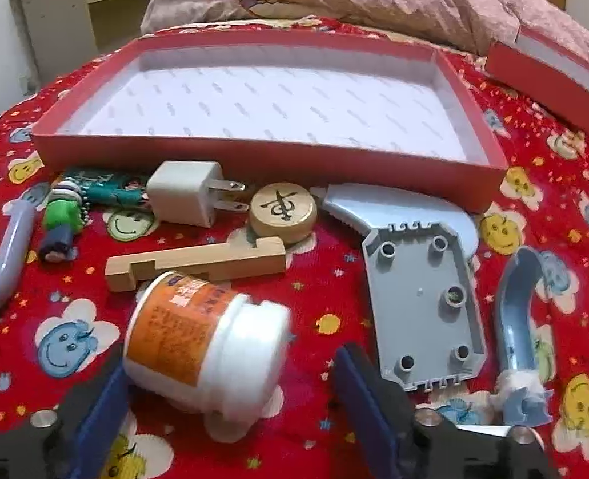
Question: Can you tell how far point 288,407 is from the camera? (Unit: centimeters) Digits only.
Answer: 11.2

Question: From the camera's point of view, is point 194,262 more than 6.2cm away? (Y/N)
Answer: Y

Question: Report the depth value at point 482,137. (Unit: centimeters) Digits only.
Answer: 18.4

